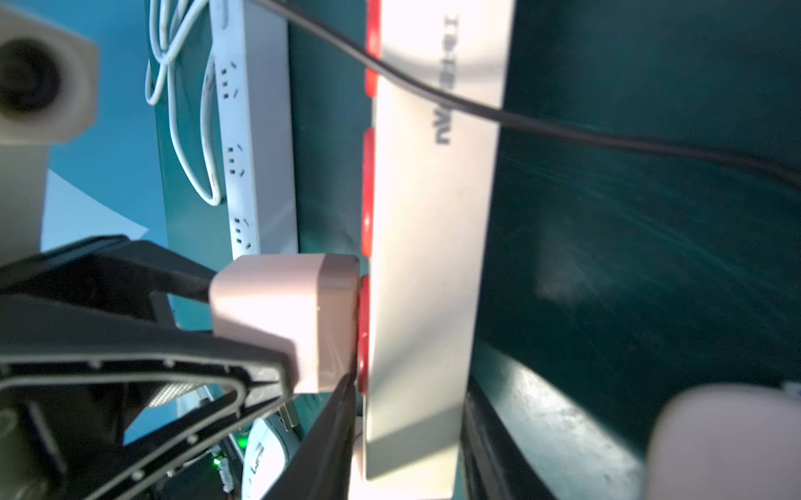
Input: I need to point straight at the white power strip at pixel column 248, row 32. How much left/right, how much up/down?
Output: 7.8 cm left, 11.2 cm up.
